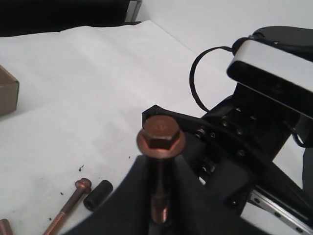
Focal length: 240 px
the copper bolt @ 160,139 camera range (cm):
9.2
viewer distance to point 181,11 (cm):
75.9
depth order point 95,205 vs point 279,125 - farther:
point 95,205
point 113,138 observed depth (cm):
36.6
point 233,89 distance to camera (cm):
68.5
